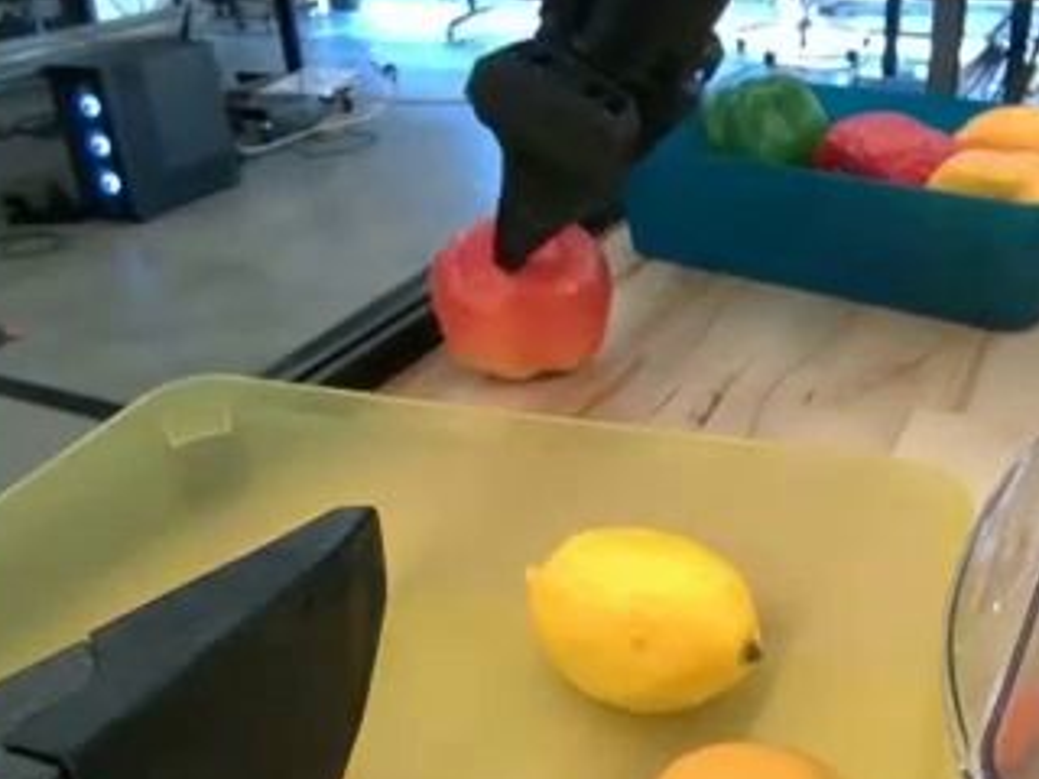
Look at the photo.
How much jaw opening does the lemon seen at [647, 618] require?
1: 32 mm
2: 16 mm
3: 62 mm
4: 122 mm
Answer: 3: 62 mm
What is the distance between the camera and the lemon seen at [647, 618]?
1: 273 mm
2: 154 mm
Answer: 1: 273 mm
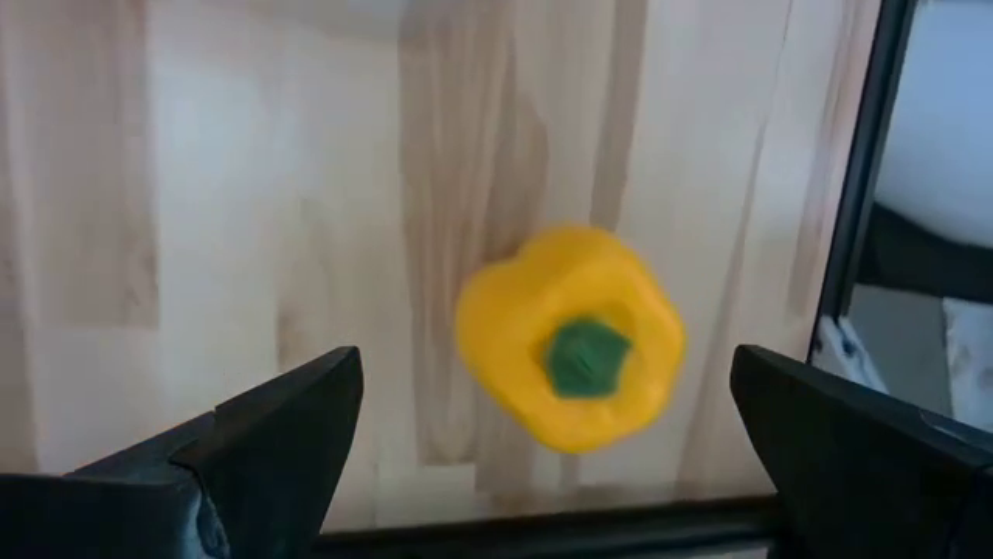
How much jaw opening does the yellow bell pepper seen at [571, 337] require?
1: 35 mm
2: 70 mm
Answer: 2: 70 mm
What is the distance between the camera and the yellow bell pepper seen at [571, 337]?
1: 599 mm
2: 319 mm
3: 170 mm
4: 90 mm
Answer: 3: 170 mm
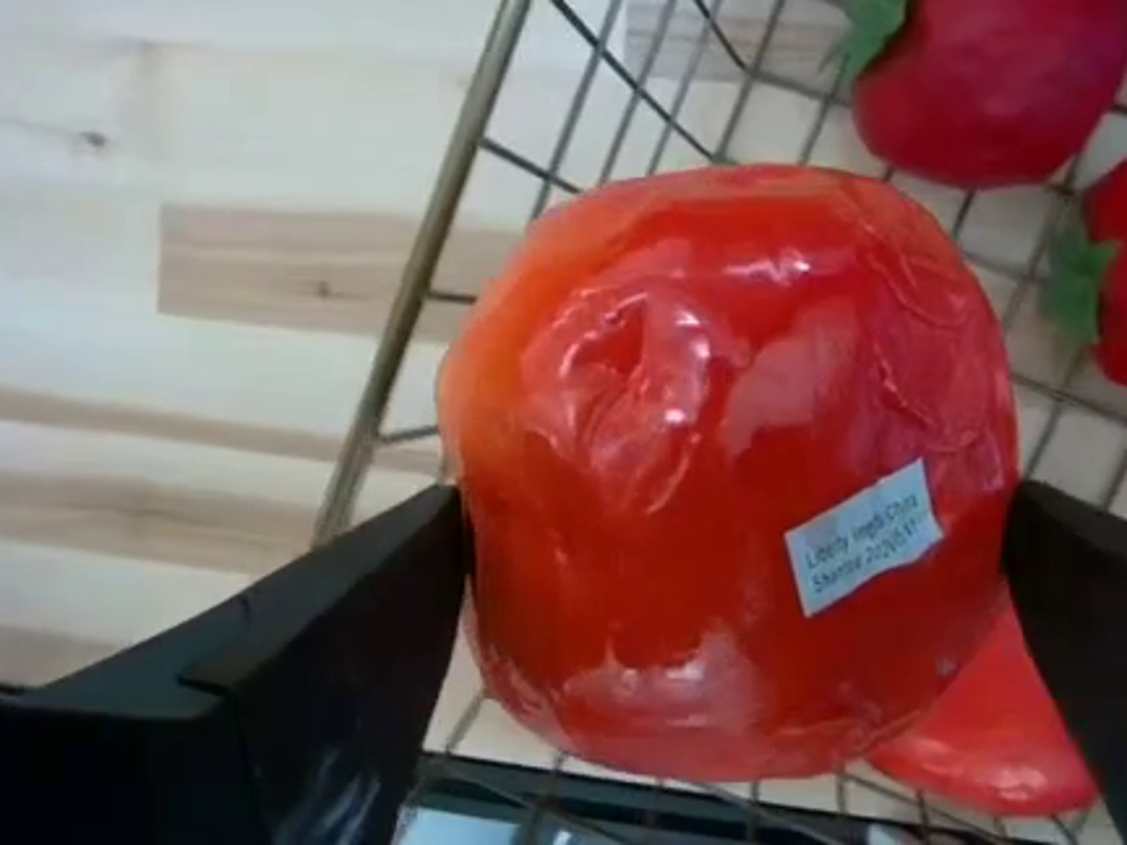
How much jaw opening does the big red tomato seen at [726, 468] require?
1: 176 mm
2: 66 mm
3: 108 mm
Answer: 2: 66 mm
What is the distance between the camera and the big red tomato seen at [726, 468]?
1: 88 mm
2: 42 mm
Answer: 1: 88 mm
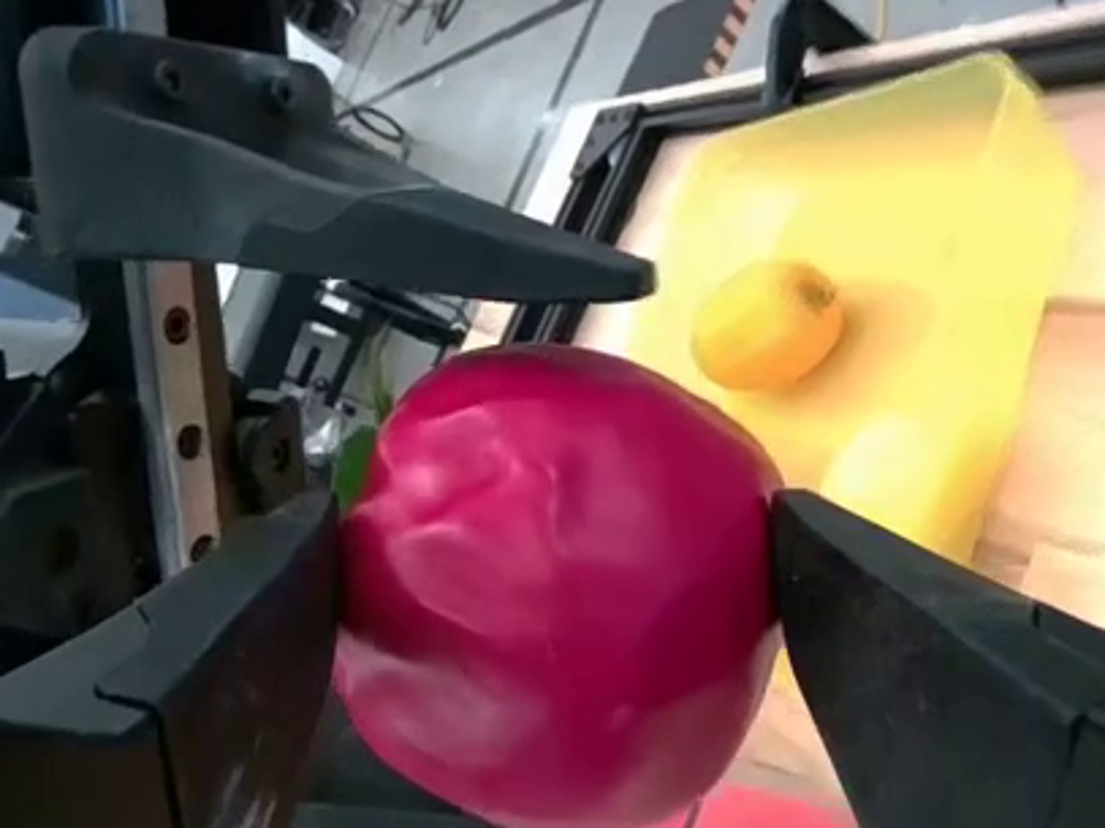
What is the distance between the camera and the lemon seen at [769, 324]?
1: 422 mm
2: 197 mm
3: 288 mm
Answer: 1: 422 mm
